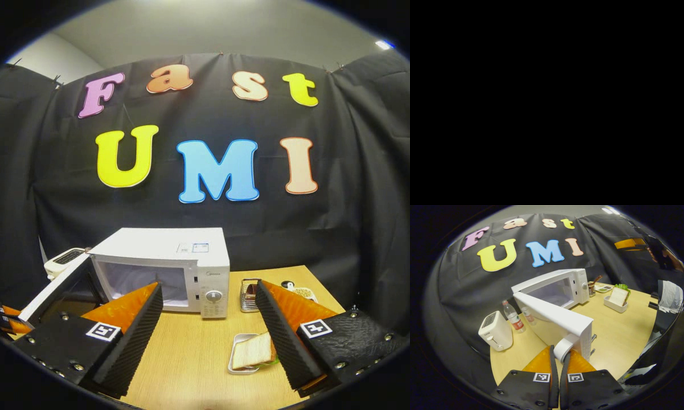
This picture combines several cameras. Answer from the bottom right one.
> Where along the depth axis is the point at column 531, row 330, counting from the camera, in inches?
21.0 in, roughly.
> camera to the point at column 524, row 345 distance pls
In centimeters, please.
Roughly 43.4 cm from the viewpoint.
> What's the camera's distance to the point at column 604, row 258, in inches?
About 33.6 in.
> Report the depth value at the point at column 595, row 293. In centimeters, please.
The point at column 595, row 293 sits about 72.0 cm away.
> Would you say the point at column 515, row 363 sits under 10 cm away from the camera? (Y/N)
N
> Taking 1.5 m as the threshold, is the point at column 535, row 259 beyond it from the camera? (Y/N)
N
